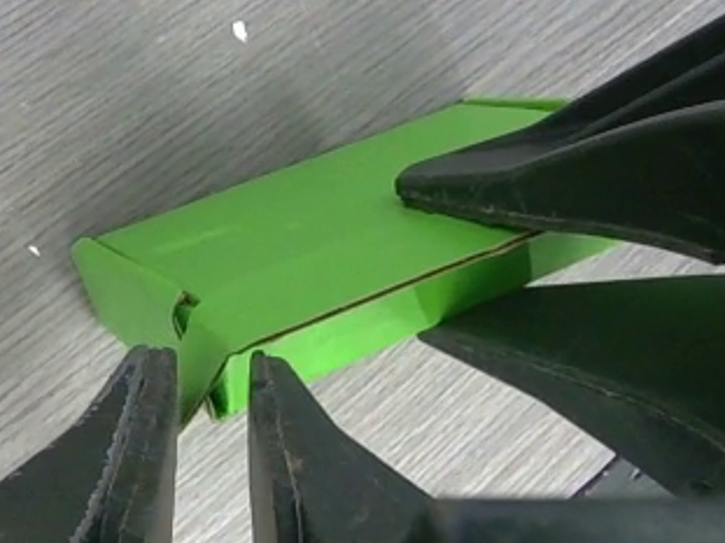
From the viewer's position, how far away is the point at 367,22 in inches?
10.38

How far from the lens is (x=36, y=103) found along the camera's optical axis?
8.65 inches

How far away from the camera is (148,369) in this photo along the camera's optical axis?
0.131 metres

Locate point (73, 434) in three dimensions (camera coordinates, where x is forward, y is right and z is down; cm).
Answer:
(10.2, -3.3, 1.9)

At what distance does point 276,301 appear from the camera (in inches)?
6.42

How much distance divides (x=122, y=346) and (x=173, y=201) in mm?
41

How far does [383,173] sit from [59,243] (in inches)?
3.29

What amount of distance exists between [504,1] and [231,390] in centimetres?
17.9

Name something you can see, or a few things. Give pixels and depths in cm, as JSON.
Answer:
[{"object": "box", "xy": [299, 245], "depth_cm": 18.5}]

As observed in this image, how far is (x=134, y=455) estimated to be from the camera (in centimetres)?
9.7

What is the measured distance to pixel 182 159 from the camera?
241 mm

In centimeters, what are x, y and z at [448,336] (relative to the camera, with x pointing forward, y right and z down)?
(18.9, 1.7, 1.3)

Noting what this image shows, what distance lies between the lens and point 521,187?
0.160 metres

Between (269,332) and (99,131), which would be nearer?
(269,332)

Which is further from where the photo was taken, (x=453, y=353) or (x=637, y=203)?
(x=453, y=353)

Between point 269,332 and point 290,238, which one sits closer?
point 269,332

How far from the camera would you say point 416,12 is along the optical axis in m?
0.271

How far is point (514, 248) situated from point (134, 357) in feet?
0.285
